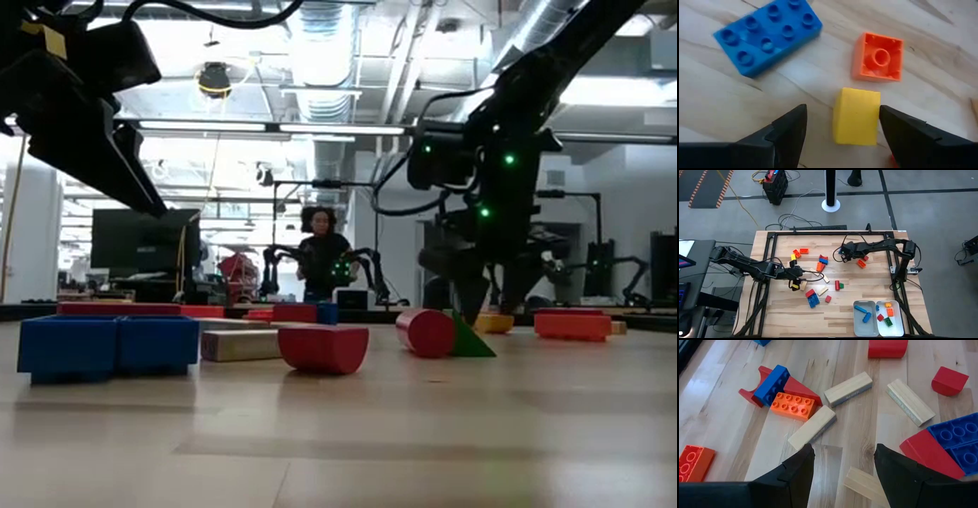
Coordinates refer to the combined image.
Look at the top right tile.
- I need to know which of the blue brick at pixel (767,34) and the yellow block at pixel (856,116) is closer to the gripper fingertips.
- the yellow block
